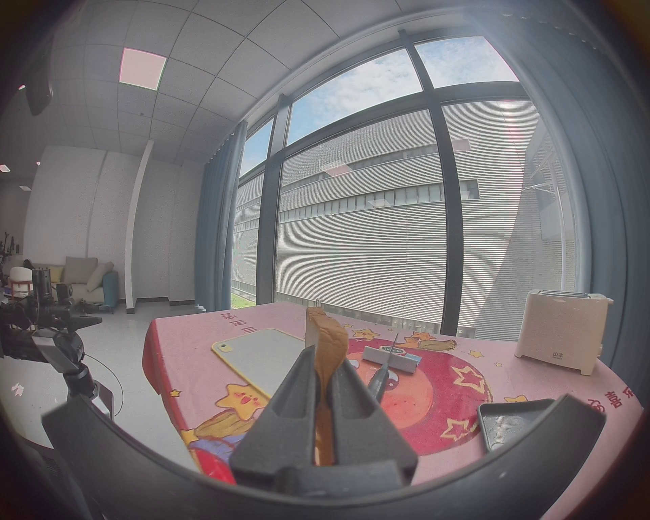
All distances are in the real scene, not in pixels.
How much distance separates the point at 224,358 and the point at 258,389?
0.364ft

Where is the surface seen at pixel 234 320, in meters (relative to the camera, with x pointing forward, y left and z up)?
(0.492, 0.273, -0.189)

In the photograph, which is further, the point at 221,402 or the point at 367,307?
the point at 367,307

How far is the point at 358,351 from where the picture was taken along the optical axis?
1.204ft

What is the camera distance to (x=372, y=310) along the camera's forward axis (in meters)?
0.987

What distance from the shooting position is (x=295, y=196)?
140.3 centimetres

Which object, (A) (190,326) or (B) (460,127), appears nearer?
(A) (190,326)

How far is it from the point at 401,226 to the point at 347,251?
35.9 cm

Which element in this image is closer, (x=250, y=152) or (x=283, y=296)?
(x=283, y=296)

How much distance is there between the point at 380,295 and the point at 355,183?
69.3cm

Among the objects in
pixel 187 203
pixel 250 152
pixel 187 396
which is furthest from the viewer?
pixel 187 203

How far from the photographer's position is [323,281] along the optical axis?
120.8cm

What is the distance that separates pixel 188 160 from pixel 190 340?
340.2 centimetres

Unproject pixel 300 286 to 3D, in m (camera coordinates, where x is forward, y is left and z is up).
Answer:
(1.348, 0.179, -0.212)

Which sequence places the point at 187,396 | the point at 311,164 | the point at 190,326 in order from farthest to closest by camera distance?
the point at 311,164 > the point at 190,326 > the point at 187,396

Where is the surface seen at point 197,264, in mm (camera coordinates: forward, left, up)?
(2248, 1849, -85)

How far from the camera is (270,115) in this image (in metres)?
1.637

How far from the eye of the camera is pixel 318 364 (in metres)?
0.071

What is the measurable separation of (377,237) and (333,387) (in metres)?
0.970

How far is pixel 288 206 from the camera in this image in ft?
4.757

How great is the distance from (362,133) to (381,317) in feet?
3.833

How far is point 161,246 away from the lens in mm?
2182

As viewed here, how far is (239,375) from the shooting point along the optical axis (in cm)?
24.3
